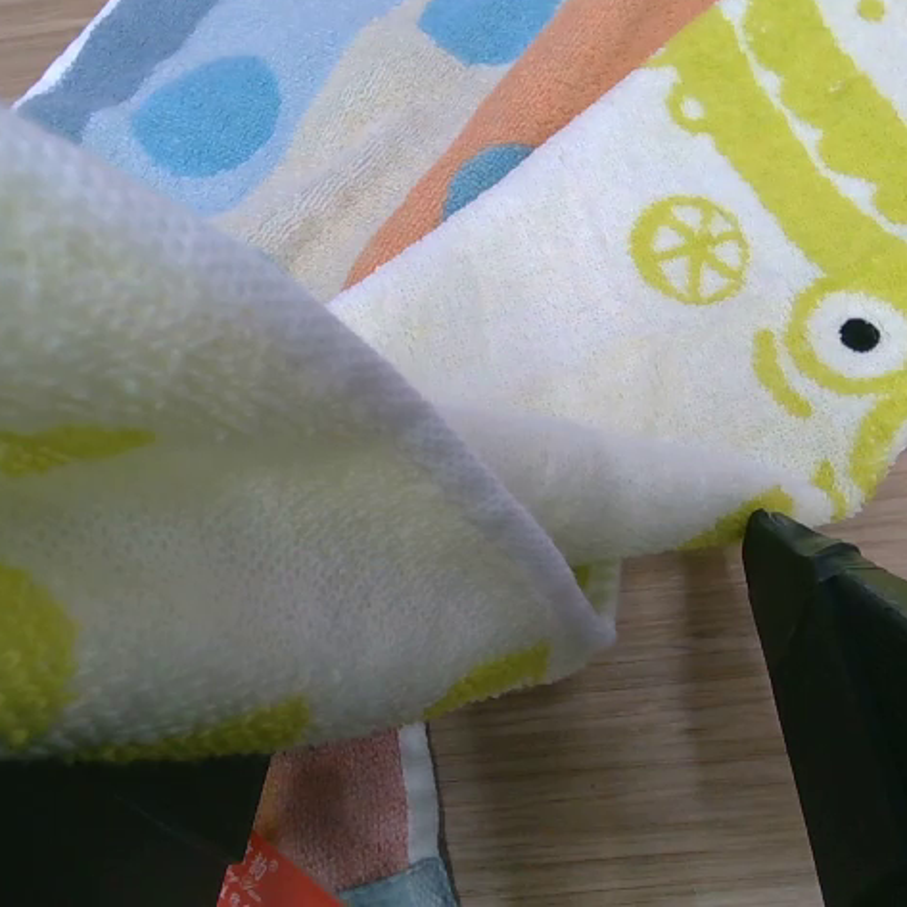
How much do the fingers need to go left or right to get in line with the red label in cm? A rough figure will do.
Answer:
6 centimeters to the left
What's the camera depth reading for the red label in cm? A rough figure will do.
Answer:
~16 centimeters
